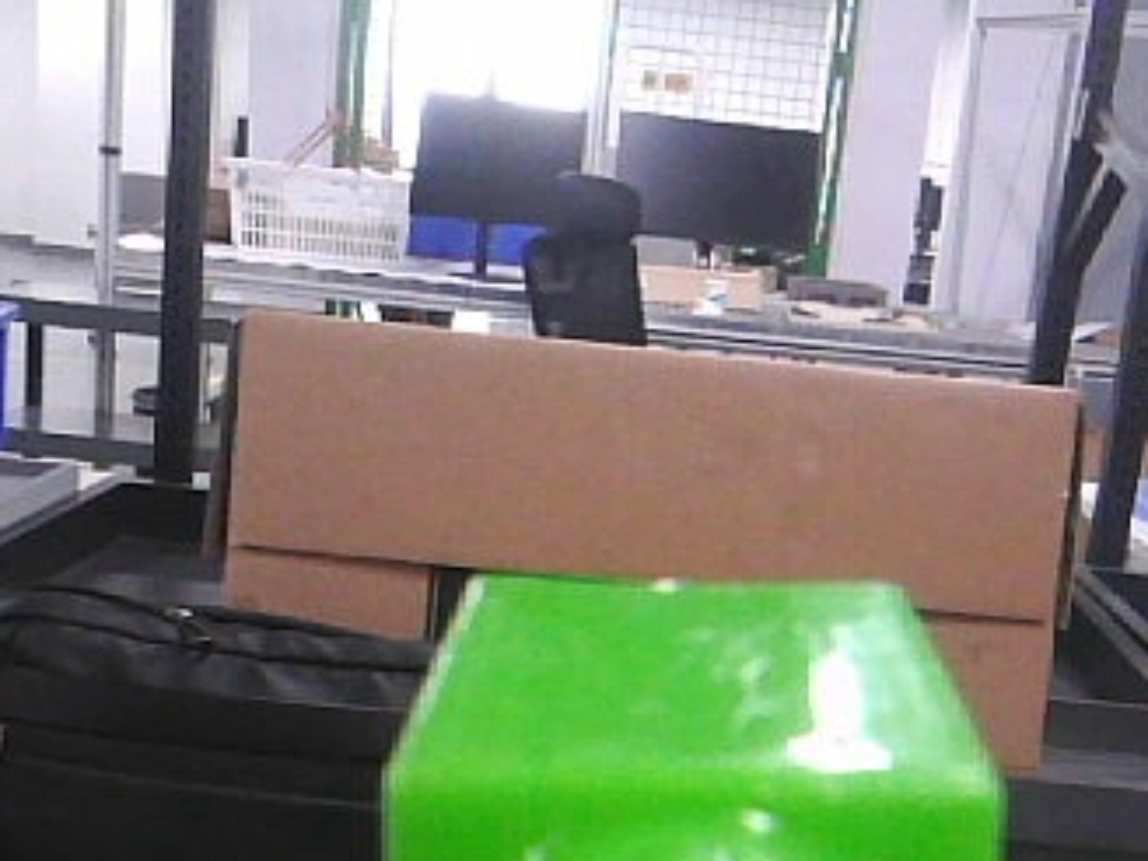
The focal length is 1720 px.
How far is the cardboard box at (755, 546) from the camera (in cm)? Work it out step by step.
Real span ≈ 47.3 cm
Endpoints: (233, 489), (1064, 581)
Span in pixels = √((1064 - 233)² + (581 - 489)²) = 836 px
Depth = focal length × real span / span in pixels = 1720 × 47.3 / 836 = 97.3 cm
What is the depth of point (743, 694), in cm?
9.2
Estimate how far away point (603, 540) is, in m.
0.953
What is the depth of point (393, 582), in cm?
96.8
